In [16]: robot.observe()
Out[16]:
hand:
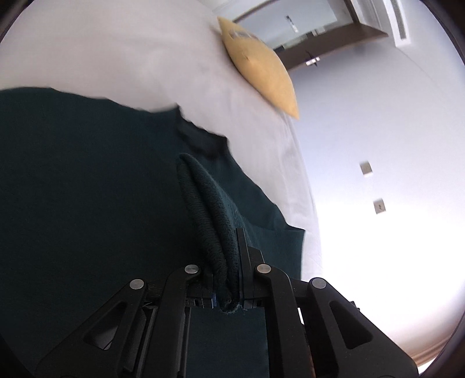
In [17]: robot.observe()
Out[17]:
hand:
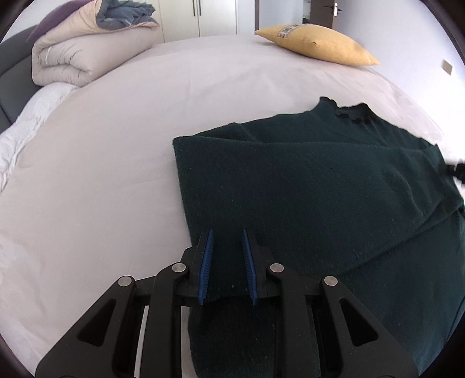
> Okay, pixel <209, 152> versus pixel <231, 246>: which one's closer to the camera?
pixel <231, 246>
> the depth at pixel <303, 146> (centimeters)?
around 17 cm
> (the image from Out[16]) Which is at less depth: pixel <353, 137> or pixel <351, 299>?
pixel <351, 299>
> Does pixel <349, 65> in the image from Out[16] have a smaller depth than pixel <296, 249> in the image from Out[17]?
nope
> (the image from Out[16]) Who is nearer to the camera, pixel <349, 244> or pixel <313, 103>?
pixel <349, 244>
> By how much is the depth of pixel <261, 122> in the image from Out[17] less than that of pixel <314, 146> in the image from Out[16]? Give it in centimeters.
152 cm
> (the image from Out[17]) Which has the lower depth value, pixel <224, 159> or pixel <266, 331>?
pixel <266, 331>
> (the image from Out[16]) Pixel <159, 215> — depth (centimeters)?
around 19 cm
